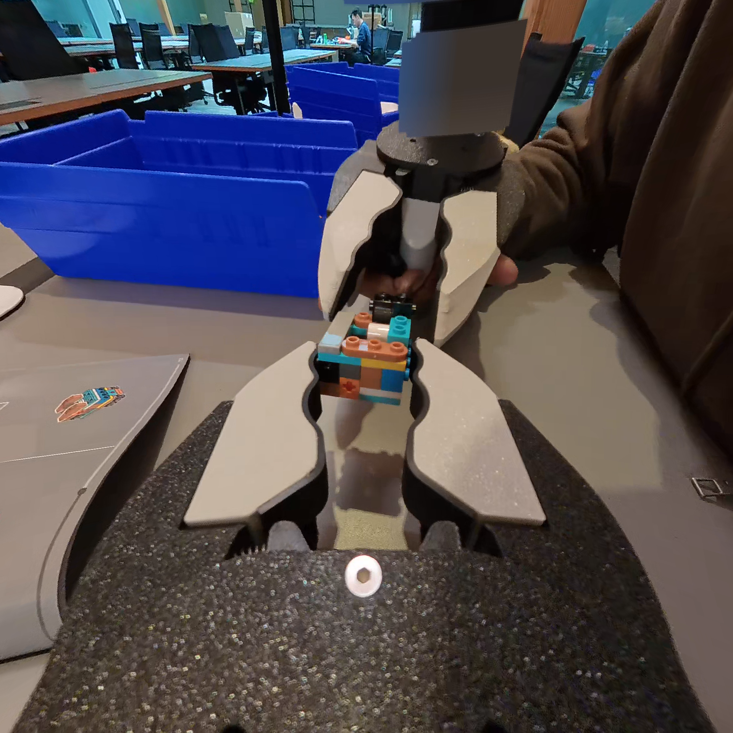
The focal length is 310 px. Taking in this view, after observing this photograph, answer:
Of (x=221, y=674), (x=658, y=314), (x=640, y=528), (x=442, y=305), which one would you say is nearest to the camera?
(x=221, y=674)

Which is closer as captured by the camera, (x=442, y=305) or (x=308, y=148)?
(x=442, y=305)

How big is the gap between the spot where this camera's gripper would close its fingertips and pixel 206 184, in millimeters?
179

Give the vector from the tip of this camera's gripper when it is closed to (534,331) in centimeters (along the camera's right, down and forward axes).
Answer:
(14.6, -2.1, 12.2)

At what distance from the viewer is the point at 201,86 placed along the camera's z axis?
2.53m

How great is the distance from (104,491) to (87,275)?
0.794 ft

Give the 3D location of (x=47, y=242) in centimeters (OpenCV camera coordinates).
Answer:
(-28.4, -11.0, 27.4)

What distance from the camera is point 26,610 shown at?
0.11m

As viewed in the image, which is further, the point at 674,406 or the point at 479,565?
the point at 674,406

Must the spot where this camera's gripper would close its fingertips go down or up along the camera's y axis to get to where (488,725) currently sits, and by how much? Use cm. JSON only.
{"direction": "down", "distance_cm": 5.2}

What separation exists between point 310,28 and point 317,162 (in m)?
7.01

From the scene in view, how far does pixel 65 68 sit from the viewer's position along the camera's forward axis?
2.06 m

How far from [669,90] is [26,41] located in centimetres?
332.5

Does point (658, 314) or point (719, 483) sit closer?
point (719, 483)

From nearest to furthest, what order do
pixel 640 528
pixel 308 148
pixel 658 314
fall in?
pixel 640 528, pixel 658 314, pixel 308 148

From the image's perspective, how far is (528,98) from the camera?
2.618ft

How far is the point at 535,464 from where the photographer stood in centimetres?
7.3

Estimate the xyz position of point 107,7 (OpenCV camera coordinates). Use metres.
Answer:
(-3.810, -5.283, 4.530)

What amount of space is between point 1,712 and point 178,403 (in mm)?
139

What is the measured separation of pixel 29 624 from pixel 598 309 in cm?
41.1

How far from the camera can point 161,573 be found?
5.4 centimetres

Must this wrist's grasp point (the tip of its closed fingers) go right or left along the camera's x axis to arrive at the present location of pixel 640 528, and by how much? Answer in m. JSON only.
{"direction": "right", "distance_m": 0.144}

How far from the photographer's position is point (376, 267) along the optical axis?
0.20 m

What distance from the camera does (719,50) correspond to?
7.13 inches

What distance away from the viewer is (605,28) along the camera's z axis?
3331mm

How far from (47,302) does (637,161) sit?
21.15 inches

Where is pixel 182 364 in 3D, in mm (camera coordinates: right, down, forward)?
(-135, -1, 226)
